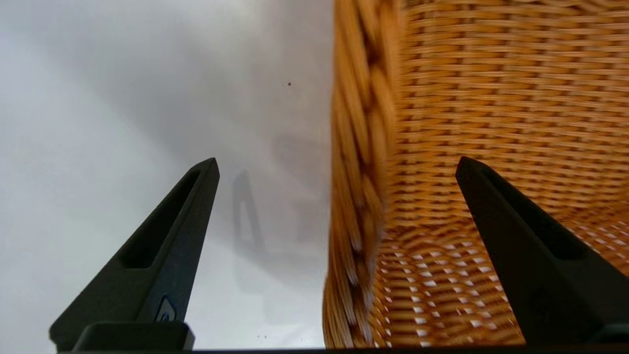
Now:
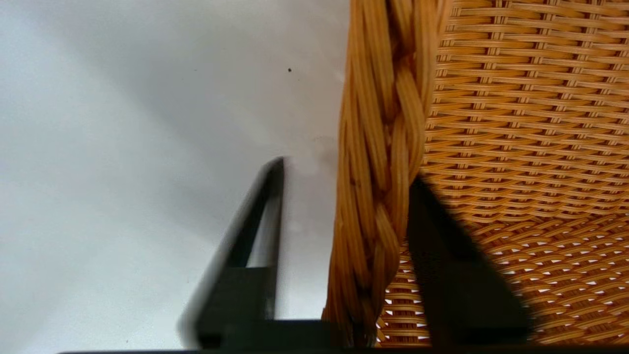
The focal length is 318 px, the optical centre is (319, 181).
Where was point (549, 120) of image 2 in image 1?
[523, 120]
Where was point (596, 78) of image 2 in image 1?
[562, 82]
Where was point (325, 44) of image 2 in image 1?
[319, 61]
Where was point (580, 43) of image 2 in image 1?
[544, 52]
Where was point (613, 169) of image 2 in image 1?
[589, 164]
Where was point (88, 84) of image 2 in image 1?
[115, 102]
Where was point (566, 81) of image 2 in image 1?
[536, 86]
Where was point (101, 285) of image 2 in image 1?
hidden
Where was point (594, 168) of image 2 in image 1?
[571, 163]
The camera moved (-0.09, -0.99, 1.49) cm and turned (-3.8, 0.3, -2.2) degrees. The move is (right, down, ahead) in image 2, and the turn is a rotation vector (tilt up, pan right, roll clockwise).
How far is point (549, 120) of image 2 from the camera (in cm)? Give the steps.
In image 1: (523, 120)
Lens distortion: small
With the camera's turn undone = (523, 120) rotated by (3.8, -0.3, 2.2) degrees = (526, 106)
Shift in x = 526 − 549 = -23 px
Pixels from centre = 526 − 319 = 207 px
Depth = (focal length × move right − pixels from centre × move ahead) / shift = (318 × (-0.09) − 207 × 1.49) / (-23) = (-28.62 − 308.43) / (-23) = -337.05 / (-23) = 14.7 cm
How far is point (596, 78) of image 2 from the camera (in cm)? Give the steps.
In image 1: (562, 82)
Lens distortion: small
With the camera's turn undone = (562, 82) rotated by (3.8, -0.3, 2.2) degrees = (569, 68)
Shift in x = 569 − 596 = -27 px
Pixels from centre = 569 − 319 = 250 px
Depth = (focal length × move right − pixels from centre × move ahead) / shift = (318 × (-0.09) − 250 × 1.49) / (-27) = (-28.62 − 372.5) / (-27) = -401.12 / (-27) = 14.9 cm
